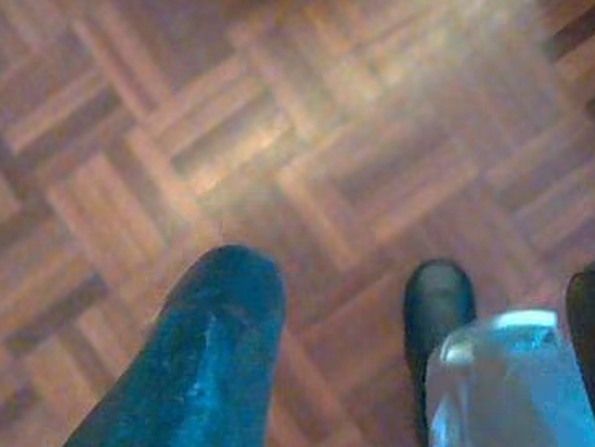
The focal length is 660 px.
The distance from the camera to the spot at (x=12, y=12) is 72.5 centimetres.
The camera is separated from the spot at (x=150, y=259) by 68.8 centimetres.
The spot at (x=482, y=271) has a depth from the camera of 63.7 centimetres.
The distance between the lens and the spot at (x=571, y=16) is 63.4 centimetres.
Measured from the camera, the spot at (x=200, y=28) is 68.9 centimetres away.
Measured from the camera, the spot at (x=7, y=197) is 71.2 centimetres away.
